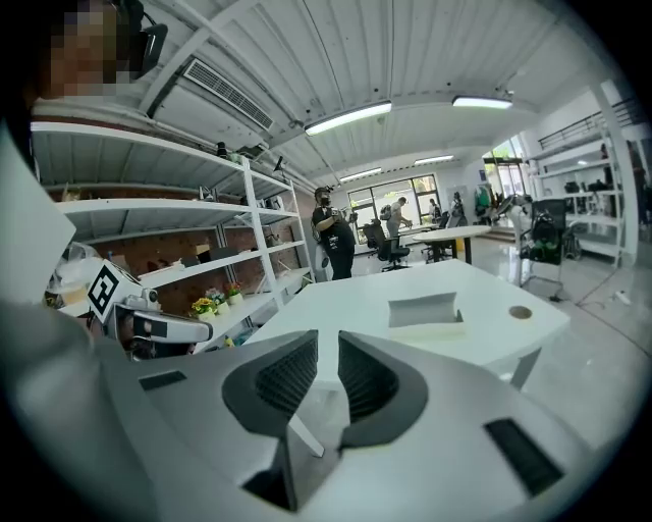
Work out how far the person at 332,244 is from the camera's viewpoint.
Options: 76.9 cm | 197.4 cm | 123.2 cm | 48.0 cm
197.4 cm
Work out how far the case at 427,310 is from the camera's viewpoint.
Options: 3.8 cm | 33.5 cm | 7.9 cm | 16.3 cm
33.5 cm
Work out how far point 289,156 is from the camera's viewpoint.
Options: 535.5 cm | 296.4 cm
296.4 cm
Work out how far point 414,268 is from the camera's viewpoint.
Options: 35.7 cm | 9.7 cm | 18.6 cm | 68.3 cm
68.3 cm
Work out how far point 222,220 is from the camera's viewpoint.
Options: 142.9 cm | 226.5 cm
142.9 cm
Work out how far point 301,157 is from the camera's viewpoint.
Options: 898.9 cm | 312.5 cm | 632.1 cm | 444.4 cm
312.5 cm
